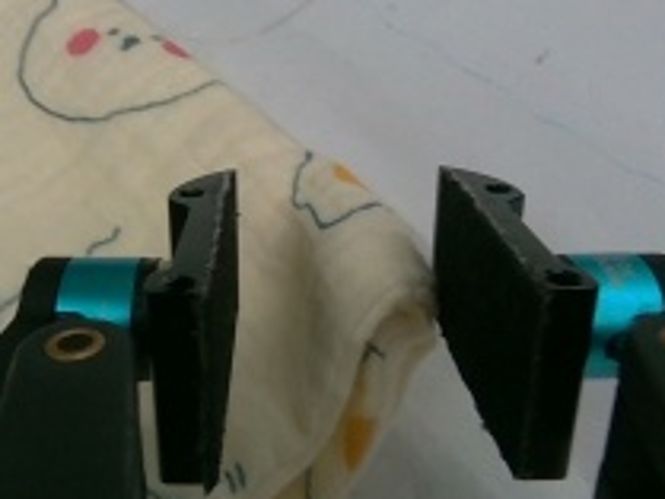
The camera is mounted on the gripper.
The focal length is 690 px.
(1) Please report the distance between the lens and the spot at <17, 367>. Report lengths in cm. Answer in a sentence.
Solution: The spot at <17, 367> lies at roughly 6.2cm from the camera.
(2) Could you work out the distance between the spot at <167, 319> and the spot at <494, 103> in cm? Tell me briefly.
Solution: Straight-line distance, the spot at <167, 319> to the spot at <494, 103>: 10.6cm.
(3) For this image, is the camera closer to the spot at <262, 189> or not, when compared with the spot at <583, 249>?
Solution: Yes.
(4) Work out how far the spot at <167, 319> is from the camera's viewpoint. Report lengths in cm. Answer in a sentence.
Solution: The spot at <167, 319> has a depth from the camera of 6.7cm.
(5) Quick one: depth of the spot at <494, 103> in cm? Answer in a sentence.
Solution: The spot at <494, 103> sits 15.1cm from the camera.
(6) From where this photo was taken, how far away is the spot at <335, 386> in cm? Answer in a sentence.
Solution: Seen from the camera, the spot at <335, 386> lies at a depth of 8.9cm.
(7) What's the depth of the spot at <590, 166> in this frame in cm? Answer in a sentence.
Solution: The estimated depth of the spot at <590, 166> from the camera is 14.2cm.
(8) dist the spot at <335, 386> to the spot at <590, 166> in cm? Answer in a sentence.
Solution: The spot at <590, 166> lies at a distance from the spot at <335, 386> of about 8.0cm.
